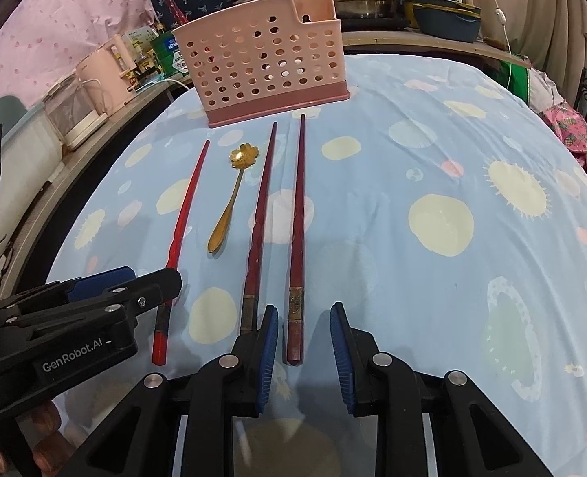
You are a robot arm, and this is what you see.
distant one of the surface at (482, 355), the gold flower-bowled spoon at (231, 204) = The gold flower-bowled spoon at (231, 204)
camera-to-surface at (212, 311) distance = 13.8 cm
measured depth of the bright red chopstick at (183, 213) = 19.7 cm
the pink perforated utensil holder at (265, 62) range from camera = 23.1 cm
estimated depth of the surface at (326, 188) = 17.7 cm
